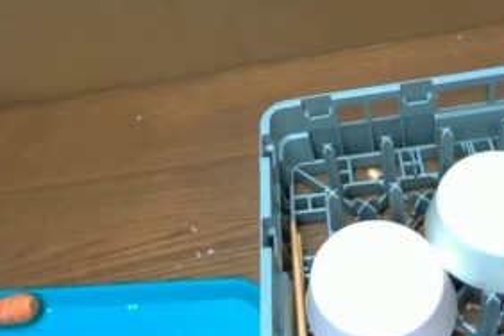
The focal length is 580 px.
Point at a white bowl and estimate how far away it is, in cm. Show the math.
Position in the image: (379, 294)
Edges: (308, 297), (454, 297)
Size in pixels = 454 − 308 = 146 px
Actual size ≈ 10.7 cm
Distance = focal length × actual size / size in pixels = 580 × 10.7 / 146 = 42.5 cm
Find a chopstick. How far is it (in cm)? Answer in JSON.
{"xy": [297, 236], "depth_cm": 56.0}
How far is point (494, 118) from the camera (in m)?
0.554
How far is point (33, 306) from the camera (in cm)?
58.0
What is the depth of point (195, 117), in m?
0.743
